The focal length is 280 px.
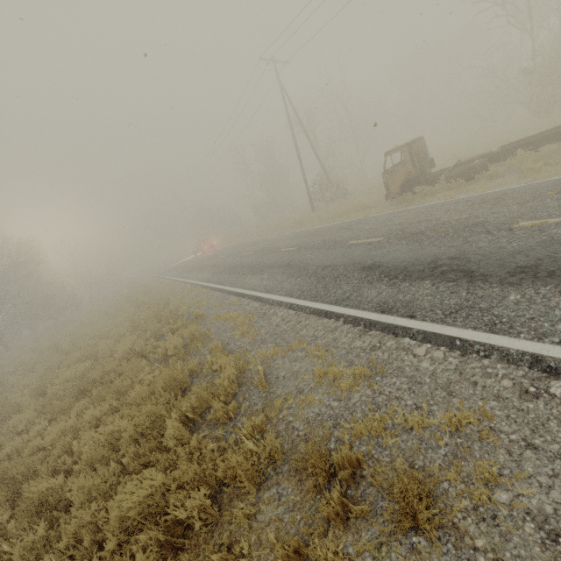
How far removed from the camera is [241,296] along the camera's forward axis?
1046cm

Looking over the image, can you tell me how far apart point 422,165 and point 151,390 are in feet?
45.8

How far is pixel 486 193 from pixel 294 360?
862 centimetres

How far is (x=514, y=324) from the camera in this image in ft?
11.7

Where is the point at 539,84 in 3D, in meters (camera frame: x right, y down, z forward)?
(16.10, -12.18, 17.44)

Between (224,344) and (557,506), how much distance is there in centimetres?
625

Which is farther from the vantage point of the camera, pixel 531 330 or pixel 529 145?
pixel 529 145

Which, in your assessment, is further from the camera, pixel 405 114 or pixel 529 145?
pixel 405 114

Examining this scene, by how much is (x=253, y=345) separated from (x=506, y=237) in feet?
18.6

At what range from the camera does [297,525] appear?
2.70 m

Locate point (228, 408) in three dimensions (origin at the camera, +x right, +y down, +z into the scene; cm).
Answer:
(-84, 207, 452)

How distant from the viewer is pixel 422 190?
504 inches

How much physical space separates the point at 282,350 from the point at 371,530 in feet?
11.6

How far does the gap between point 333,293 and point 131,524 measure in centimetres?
534

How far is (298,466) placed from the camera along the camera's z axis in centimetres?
325

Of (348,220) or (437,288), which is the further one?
(348,220)

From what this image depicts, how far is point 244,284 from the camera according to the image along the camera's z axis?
37.7 ft

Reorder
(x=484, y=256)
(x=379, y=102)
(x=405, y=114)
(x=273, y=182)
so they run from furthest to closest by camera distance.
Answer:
(x=379, y=102)
(x=405, y=114)
(x=273, y=182)
(x=484, y=256)

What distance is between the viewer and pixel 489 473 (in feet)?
7.96

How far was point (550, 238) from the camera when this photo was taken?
4.84 m

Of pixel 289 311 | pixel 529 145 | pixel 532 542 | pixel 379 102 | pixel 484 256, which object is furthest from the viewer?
pixel 379 102
